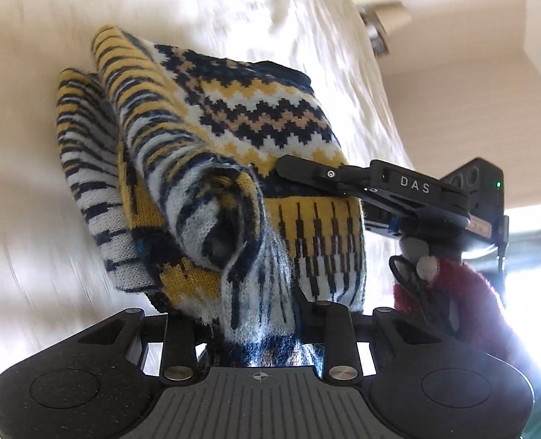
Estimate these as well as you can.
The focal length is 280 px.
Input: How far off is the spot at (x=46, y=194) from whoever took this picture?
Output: Around 4.5 in.
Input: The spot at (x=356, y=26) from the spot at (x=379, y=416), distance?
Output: About 59.5 in apart.
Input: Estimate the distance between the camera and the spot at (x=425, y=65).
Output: Maybe 73.2 in.
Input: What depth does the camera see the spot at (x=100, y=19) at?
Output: Somewhere near 5.5 in.
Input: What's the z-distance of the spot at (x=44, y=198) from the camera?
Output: 4.5 in from the camera.
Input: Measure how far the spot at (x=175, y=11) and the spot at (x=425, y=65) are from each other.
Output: Approximately 97.2 in.
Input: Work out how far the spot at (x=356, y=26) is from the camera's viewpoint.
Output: 43.0 in from the camera.
